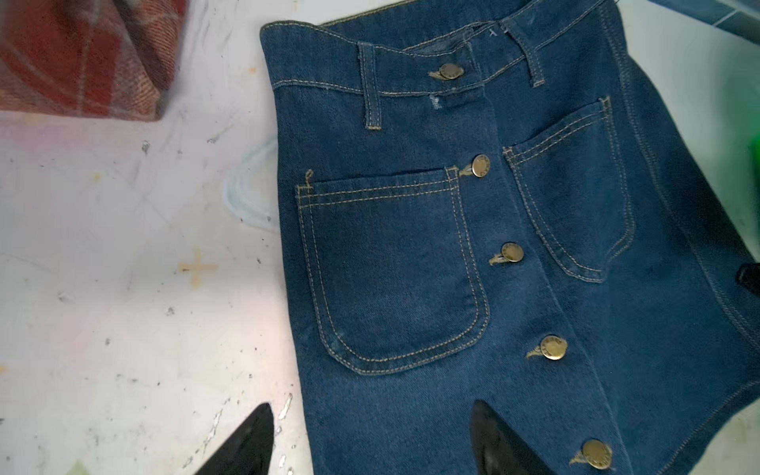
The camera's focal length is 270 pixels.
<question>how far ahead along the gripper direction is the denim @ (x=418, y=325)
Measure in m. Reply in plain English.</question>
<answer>The fingertips would draw even with the denim @ (x=418, y=325) after a forward move of 0.093m.</answer>
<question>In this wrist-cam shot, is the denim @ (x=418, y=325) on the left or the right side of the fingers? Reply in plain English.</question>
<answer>Aligning the TCP with the denim @ (x=418, y=325) requires a shift to the right.</answer>
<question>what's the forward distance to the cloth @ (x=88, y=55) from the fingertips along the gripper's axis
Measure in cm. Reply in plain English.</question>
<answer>Along where the gripper points, the separation between its tips and the cloth @ (x=88, y=55) is 11.1cm.</answer>
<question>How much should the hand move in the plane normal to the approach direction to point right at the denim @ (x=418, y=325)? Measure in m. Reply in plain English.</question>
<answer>The sideways and vertical offset from the gripper's axis to the denim @ (x=418, y=325) is 0.036m to the right and 0.044m down.</answer>
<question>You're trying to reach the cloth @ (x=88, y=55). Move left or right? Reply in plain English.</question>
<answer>Compared with the jaws, the cloth @ (x=88, y=55) is off to the left.</answer>
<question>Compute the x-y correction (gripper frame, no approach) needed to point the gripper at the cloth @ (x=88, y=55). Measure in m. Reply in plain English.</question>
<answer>The in-plane displacement from the gripper axis to the cloth @ (x=88, y=55) amounts to 0.147m to the left and 0.113m up.</answer>
